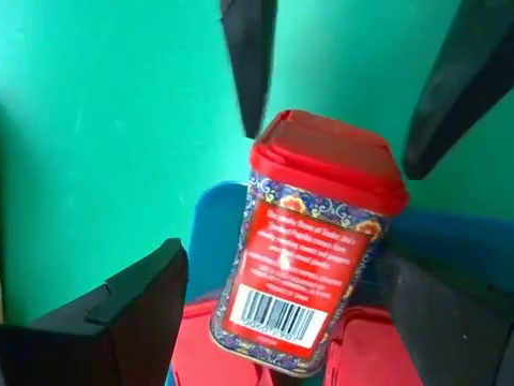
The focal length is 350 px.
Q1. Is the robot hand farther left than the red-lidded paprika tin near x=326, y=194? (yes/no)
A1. Yes

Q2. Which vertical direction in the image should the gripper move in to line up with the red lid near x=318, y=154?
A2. up

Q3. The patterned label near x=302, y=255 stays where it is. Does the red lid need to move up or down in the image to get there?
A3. down

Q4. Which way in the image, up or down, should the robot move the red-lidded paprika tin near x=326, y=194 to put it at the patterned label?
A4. down

